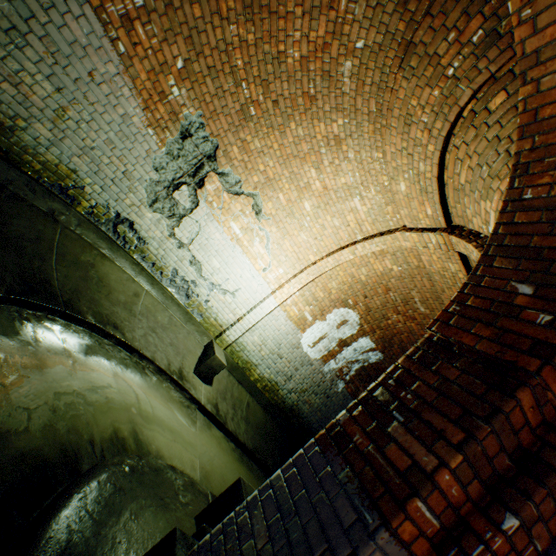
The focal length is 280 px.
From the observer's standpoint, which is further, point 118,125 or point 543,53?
point 118,125

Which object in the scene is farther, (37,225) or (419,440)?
(37,225)

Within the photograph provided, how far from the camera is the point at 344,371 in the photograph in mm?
7270

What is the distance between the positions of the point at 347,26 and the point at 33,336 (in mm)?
4658

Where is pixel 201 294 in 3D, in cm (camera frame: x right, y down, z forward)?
(-160, 35, 578)

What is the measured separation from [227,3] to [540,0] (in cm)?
288

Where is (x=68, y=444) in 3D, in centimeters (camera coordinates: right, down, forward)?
(-167, 132, 221)

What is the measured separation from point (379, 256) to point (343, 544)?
5168 millimetres

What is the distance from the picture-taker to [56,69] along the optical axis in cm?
274

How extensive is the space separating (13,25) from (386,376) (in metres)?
4.02

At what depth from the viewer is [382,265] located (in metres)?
5.91

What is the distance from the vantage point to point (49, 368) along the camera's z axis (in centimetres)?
257

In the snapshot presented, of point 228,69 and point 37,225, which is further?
point 228,69

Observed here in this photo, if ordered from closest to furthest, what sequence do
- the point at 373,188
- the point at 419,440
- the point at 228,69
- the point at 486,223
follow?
the point at 419,440 → the point at 486,223 → the point at 228,69 → the point at 373,188

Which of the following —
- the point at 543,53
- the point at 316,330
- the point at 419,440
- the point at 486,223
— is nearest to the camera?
the point at 419,440

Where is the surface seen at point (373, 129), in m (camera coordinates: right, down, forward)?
(1.40, -2.18, 4.10)

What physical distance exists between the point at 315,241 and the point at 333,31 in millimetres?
3503

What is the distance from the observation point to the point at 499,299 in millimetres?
1744

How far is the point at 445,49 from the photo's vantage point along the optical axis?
8.66 ft

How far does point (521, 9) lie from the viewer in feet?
5.54

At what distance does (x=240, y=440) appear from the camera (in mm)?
5094

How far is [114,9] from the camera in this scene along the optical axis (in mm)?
2625

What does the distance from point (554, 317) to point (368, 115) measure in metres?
3.55
